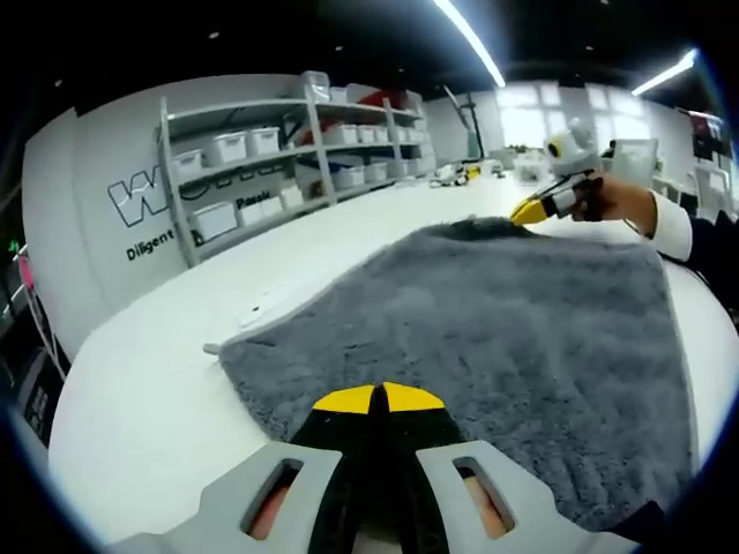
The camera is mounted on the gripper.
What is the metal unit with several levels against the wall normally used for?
Storing things

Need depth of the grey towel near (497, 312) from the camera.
Estimated at 7.1 in.

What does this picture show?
A gripper with yellow tips faces a grey fluffy cloth spread on a white table, while a person's hand holds another yellow-tipped tool at the cloth's far edge.

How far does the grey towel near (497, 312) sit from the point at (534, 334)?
approx 1.6 in

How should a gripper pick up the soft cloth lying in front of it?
Pinch it by an edge or corner

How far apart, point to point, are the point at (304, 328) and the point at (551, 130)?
Looks like 255.2 in.

